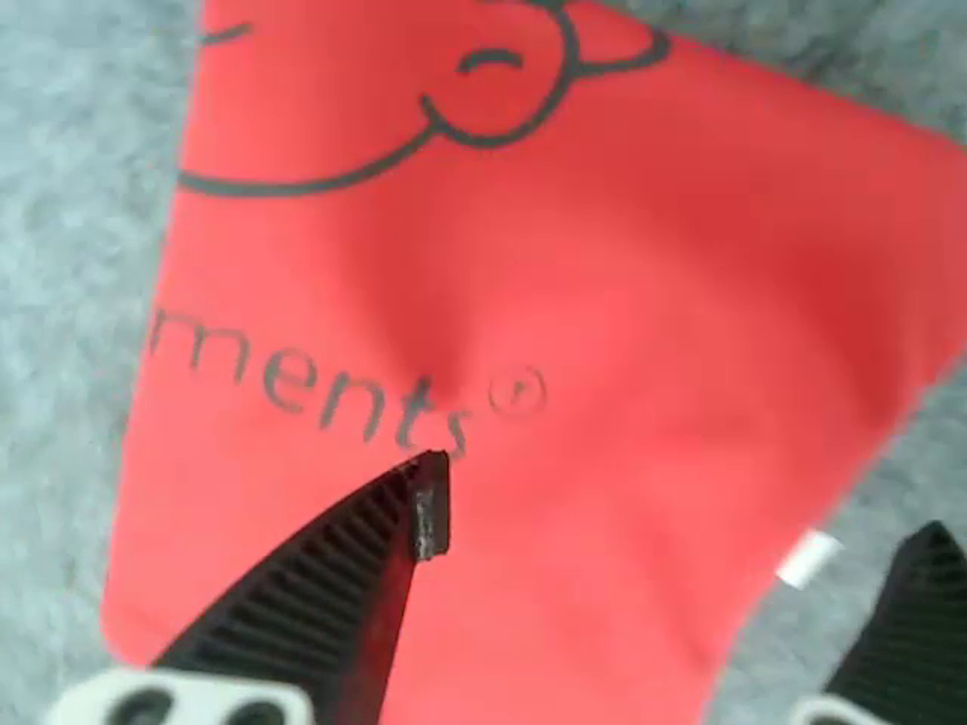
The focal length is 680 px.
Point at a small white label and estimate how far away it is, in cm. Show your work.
Pixel: (809, 561)
Endpoints: (785, 582), (827, 535)
Size in the image = √((827 - 785)² + (582 - 535)²) = 63 px
True size ≈ 1.9 cm
Depth = focal length × true size / size in the image = 680 × 1.9 / 63 = 20.5 cm
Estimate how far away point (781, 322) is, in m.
0.16
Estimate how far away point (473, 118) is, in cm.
15.4
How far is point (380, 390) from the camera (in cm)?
18.4
